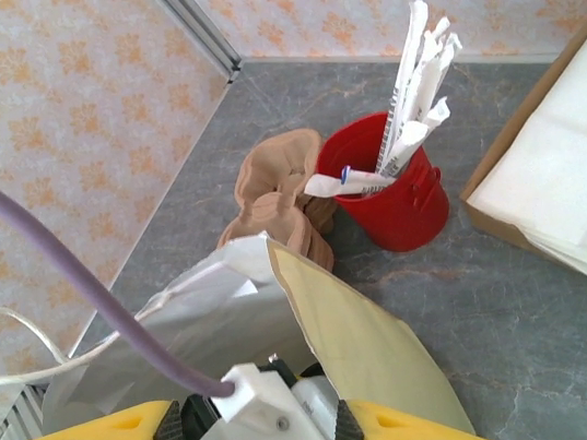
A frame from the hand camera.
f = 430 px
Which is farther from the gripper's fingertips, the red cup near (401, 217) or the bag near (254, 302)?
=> the red cup
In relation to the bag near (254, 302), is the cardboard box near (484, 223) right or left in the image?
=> right
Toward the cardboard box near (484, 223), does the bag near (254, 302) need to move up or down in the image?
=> up
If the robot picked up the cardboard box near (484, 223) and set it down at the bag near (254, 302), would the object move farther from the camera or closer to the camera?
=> closer
